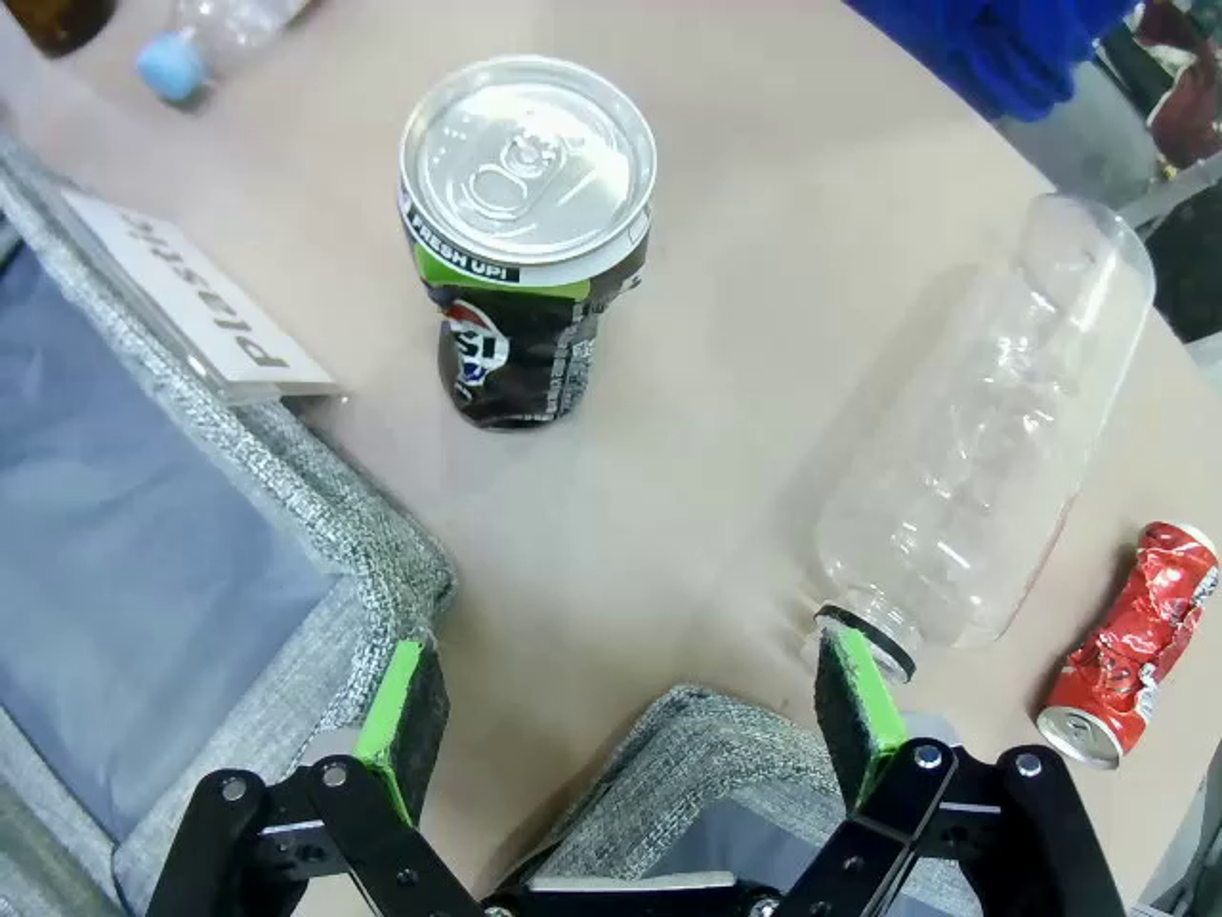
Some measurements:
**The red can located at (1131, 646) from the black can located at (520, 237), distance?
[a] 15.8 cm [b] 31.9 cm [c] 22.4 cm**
b

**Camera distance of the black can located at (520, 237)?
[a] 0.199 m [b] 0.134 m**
b

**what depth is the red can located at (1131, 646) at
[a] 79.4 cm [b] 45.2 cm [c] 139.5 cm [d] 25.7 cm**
d

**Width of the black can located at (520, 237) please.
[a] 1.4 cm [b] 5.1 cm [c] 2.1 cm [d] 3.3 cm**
b

